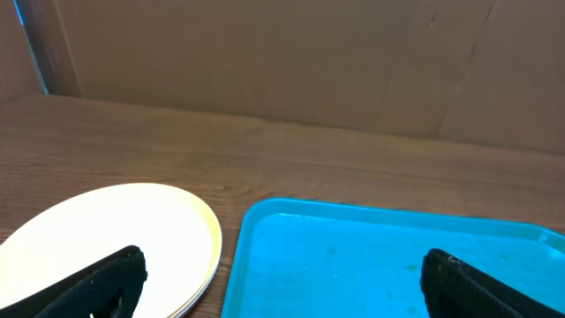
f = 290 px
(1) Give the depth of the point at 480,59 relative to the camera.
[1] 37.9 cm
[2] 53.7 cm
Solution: [2]
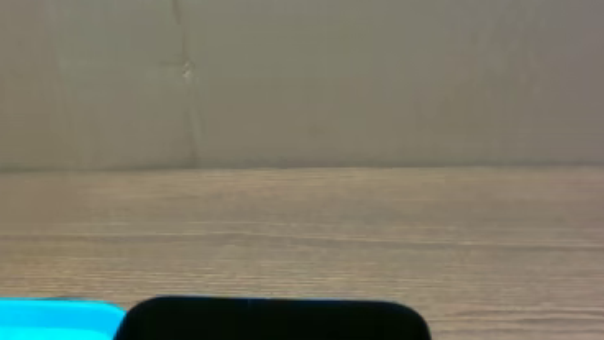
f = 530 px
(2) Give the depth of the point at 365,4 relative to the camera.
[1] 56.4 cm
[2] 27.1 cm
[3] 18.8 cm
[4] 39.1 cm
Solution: [1]
